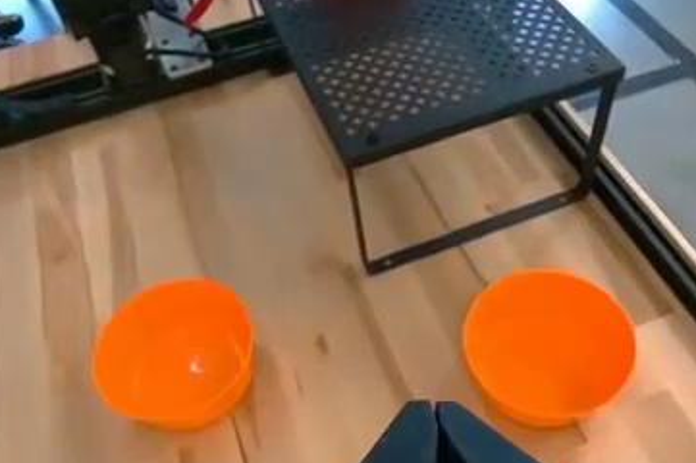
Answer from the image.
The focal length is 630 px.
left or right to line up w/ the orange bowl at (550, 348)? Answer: right
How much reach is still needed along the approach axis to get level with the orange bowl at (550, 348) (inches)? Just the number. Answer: 13.7
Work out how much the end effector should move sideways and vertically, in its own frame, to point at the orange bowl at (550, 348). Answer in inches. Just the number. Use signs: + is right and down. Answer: (4.5, 5.0)
